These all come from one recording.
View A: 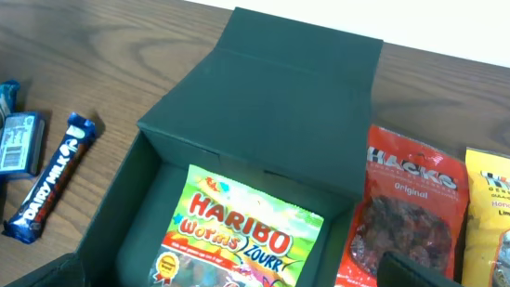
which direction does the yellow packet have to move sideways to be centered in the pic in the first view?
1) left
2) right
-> 1) left
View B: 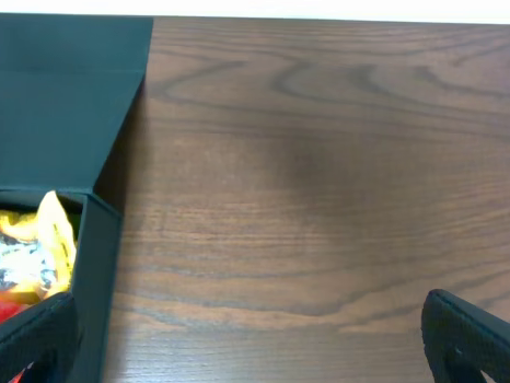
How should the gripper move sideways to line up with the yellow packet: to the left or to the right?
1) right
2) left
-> 2) left
